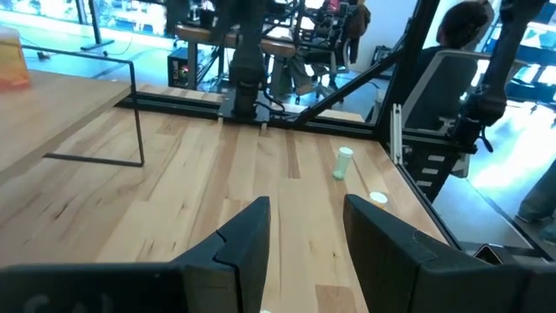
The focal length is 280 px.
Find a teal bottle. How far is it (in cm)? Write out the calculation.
Location: (345, 163)
Edge pixels: (338, 179), (347, 147)
Size in the image = sqrt((347 - 338)**2 + (179 - 147)**2) = 33 px
Physical size ~ 6.8 cm
Distance from the camera = focal length * physical size / size in the image = 280 * 6.8 / 33 = 57.7 cm
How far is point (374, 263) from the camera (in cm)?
7.8
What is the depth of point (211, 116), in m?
0.704
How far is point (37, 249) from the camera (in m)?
0.326
